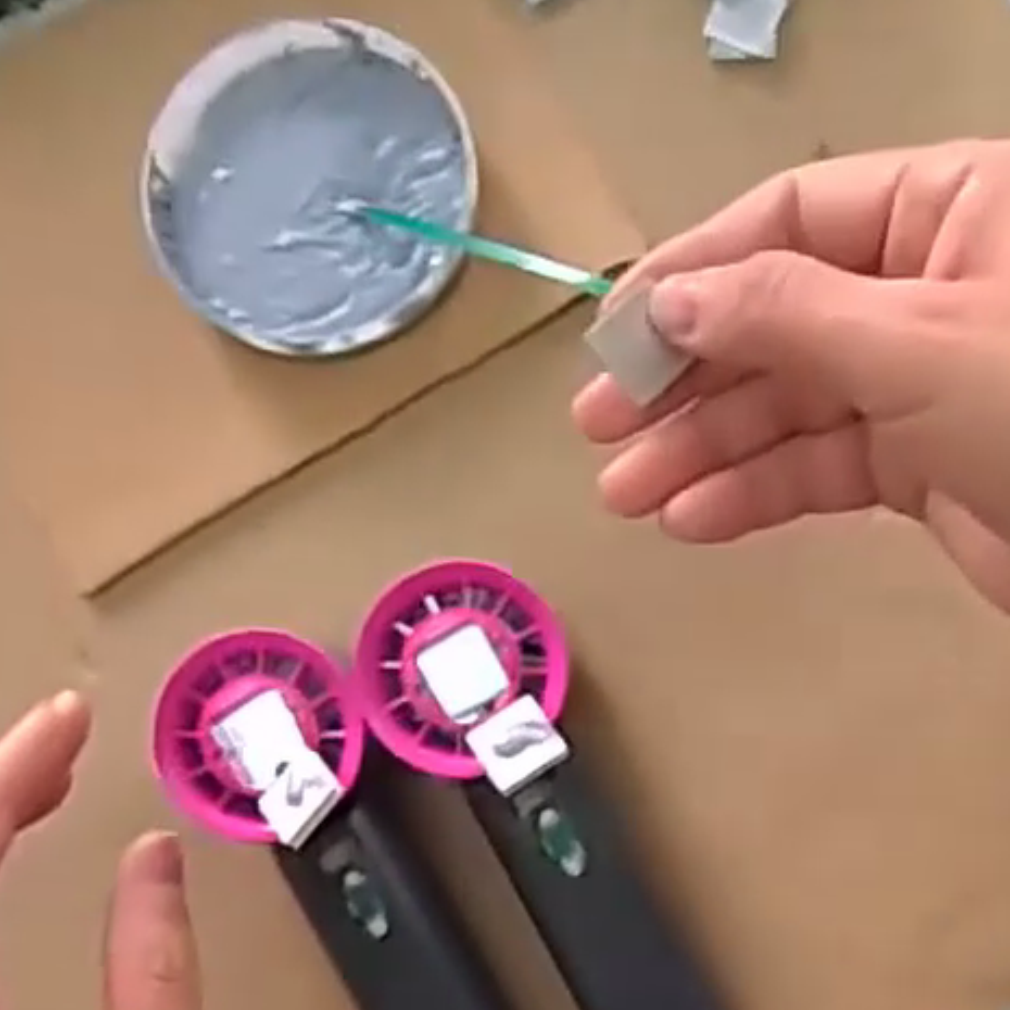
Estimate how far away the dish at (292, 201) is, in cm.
44.1
